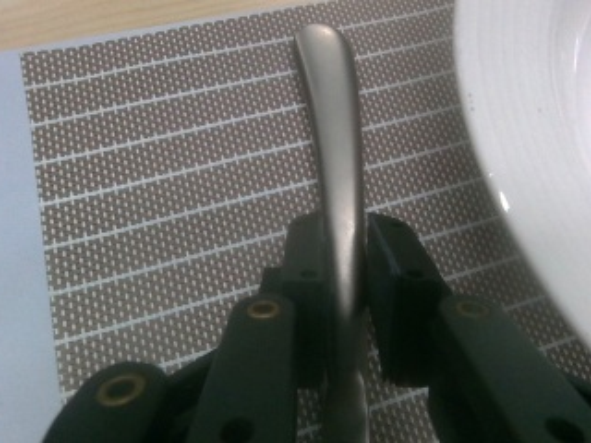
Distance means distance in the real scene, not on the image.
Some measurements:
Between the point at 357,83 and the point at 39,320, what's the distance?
About 109 mm.
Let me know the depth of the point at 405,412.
Approximately 96 mm.
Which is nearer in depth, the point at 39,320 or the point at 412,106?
The point at 39,320 is nearer.
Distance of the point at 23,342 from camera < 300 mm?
Yes.
